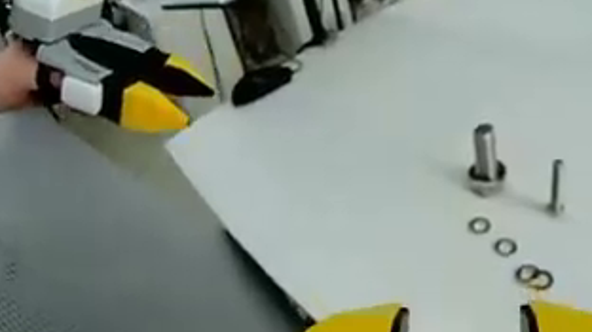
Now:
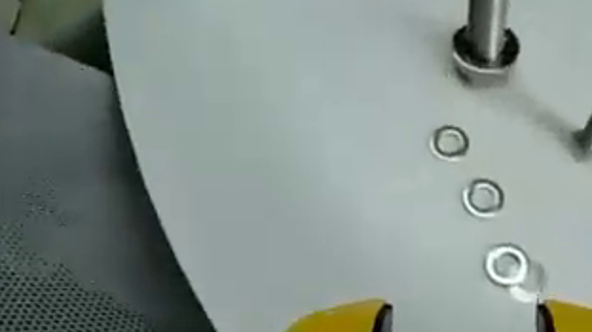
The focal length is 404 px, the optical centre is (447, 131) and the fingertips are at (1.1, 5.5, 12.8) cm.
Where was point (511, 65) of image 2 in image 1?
[503, 179]
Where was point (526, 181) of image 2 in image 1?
[528, 235]
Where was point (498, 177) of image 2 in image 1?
[510, 236]
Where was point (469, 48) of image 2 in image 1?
[478, 174]
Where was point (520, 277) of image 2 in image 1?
[544, 283]
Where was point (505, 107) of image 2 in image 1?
[506, 201]
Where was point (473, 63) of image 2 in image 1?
[482, 182]
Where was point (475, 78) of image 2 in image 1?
[484, 190]
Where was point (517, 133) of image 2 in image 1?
[516, 213]
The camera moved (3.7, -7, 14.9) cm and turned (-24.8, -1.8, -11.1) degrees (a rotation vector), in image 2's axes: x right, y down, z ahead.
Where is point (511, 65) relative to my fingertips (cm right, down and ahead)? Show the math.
Match in image 1: (503, 179)
Lens distortion: small
Without the rotation = (503, 179) rotated by (24.8, 1.8, 11.1) degrees = (525, 13)
Disparity in y = 13 − 65 = -52 px
Pixels from centre = 13 − 131 = -118 px
Depth = (focal length × move down − pixels from centre × move ahead) ÷ disparity = (404 × (-7) − (-118) × 14.9) ÷ (-52) = (-2828 − (-1758.2)) ÷ (-52) = -1069.8 ÷ (-52) = 20.6 cm
Right of the camera = (x − centre x) × depth ÷ focal length = (511 − 447) × 20.6 ÷ 404 = 3.3 cm
Down from the camera = (y − centre y) × depth ÷ focal length = (65 − 131) × 20.6 ÷ 404 = -3.4 cm
Offset = (right, down, depth) − fingertips = (3.3, -3.4, 20.6) − (1.1, 5.5, 12.8) = (2.2, -8.9, 7.8) cm
Between the fingers? no
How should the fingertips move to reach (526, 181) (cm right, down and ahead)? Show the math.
Match in image 1: (528, 235)
Lens distortion: small
Without the rotation = (528, 235) rotated by (24.8, 1.8, 11.1) degrees = (535, 73)
Disparity in y = 73 − 181 = -108 px
Pixels from centre = 73 − 131 = -58 px
Depth = (focal length × move down − pixels from centre × move ahead) ÷ disparity = (404 × (-7) − (-58) × 14.9) ÷ (-108) = (-2828 − (-864.2)) ÷ (-108) = -1963.8 ÷ (-108) = 18.2 cm
Right of the camera = (x − centre x) × depth ÷ focal length = (526 − 447) × 18.2 ÷ 404 = 3.6 cm
Down from the camera = (y − centre y) × depth ÷ focal length = (181 − 131) × 18.2 ÷ 404 = 2.3 cm
Offset = (right, down, depth) − fingertips = (3.6, 2.3, 18.2) − (1.1, 5.5, 12.8) = (2.5, -3.2, 5.4) cm
Between the fingers? no
